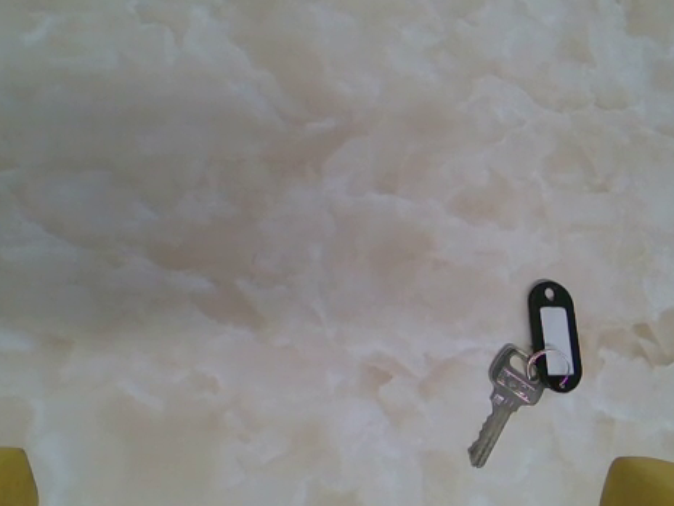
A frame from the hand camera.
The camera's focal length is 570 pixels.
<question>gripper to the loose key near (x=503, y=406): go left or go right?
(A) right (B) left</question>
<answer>(A) right</answer>
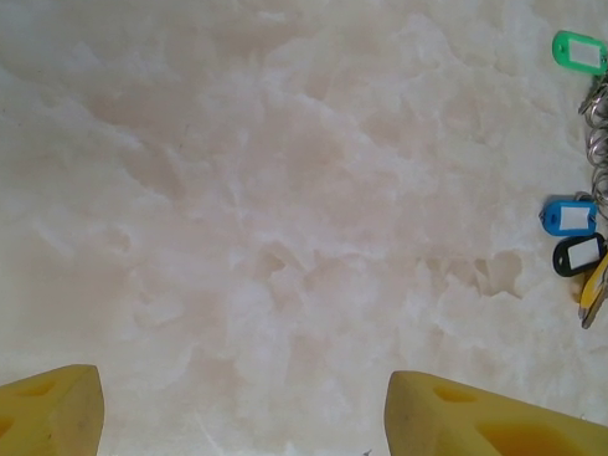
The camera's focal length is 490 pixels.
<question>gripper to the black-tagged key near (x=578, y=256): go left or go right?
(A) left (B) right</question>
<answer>(B) right</answer>
